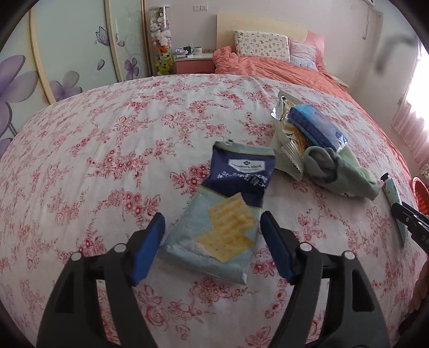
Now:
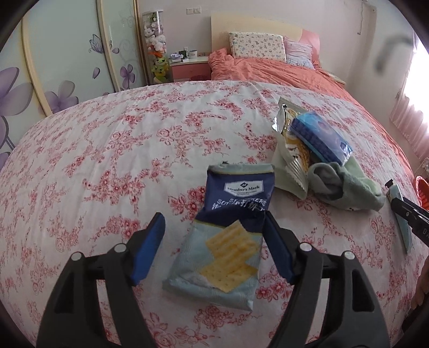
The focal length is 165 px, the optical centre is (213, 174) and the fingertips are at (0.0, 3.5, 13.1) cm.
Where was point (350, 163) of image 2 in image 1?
[345, 152]
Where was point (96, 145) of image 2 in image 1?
[102, 128]
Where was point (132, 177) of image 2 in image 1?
[136, 155]
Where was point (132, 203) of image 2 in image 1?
[134, 178]
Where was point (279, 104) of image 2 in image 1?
[279, 96]
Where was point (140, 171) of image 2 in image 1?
[144, 150]
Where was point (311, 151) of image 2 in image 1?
[307, 139]
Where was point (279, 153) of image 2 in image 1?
[277, 139]
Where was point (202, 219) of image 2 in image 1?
[207, 186]
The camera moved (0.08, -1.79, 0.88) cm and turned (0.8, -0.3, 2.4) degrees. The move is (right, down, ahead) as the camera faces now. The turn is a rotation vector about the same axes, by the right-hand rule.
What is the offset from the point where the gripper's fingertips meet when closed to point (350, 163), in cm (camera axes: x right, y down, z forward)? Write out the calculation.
In image 1: (345, 152)
Lens distortion: too large to triangulate
Estimated depth ≈ 14.7 cm
Right of the camera ≈ 16.4 cm
Down from the camera ≈ -1.4 cm
Offset = (right, down, depth) - fingertips = (16.4, -1.4, 14.7) - (0.0, 3.5, 13.1) = (16.4, -4.9, 1.6) cm
Between the fingers? no
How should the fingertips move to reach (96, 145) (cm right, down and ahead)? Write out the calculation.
In image 1: (102, 128)
Lens distortion: too large to triangulate
Estimated depth ≈ 19.4 cm
Right of the camera ≈ -17.1 cm
Down from the camera ≈ -4.3 cm
Offset = (right, down, depth) - fingertips = (-17.1, -4.3, 19.4) - (0.0, 3.5, 13.1) = (-17.1, -7.8, 6.3) cm
Between the fingers? no
